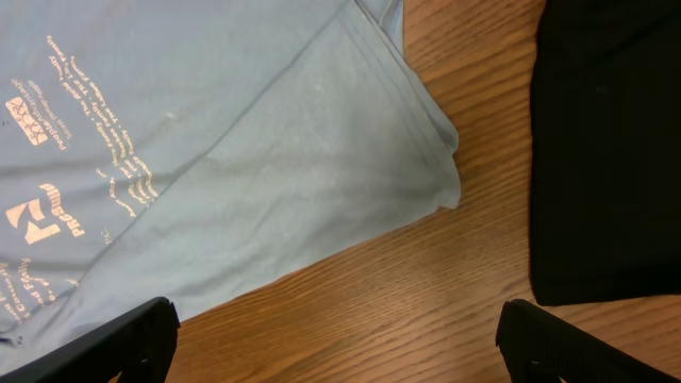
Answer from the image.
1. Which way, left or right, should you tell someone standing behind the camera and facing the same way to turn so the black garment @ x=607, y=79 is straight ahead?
right
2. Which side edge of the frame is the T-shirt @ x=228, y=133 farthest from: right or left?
right
